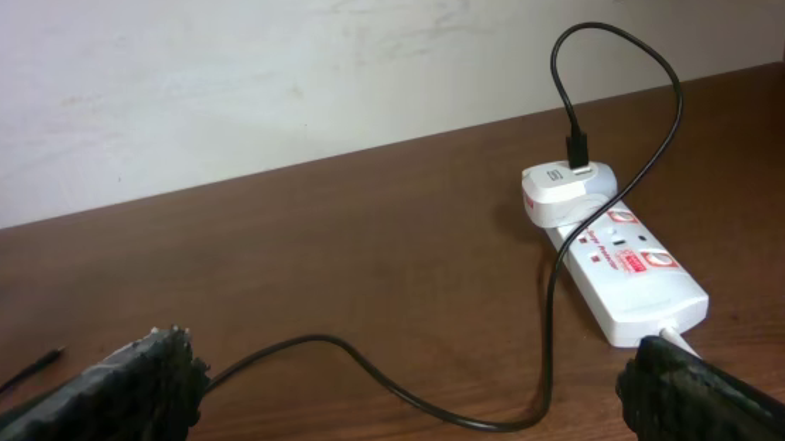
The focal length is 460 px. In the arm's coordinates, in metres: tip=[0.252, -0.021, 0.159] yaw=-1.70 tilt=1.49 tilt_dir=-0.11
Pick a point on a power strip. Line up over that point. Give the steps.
Power strip: pixel (644, 296)
Going straight down, the gripper lands: below the image
Offset right in the image ≈ 0.115 m
Offset up in the image ≈ 0.150 m
Image right, in the arm's axes = (cos(yaw), sin(yaw)) = (cos(-1.70), sin(-1.70)) = (-0.129, -0.992)
Image up, in the arm's axes = (-sin(yaw), cos(yaw)) = (0.992, -0.129)
Move = offset right · image right + offset up · image up = 0.115 · (-0.129, -0.992) + 0.150 · (0.992, -0.129) = (0.134, -0.133) m
New position = tip + move = (0.252, -0.021) + (0.134, -0.133) = (0.386, -0.154) m
Length of the move = √(0.134² + (-0.133)²) = 0.189 m
Already lined up (within 0.02 m)? 0.189 ≥ 0.02, so no
